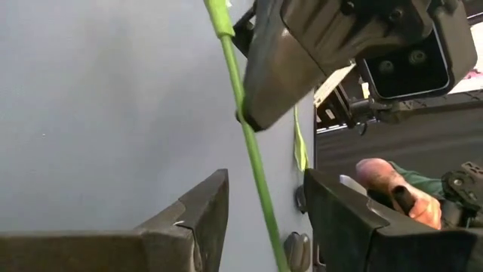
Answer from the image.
(1) What's the z-distance of the thin green stem at (x=253, y=154) from the camera? Roughly is fine.
Solution: 4 inches.
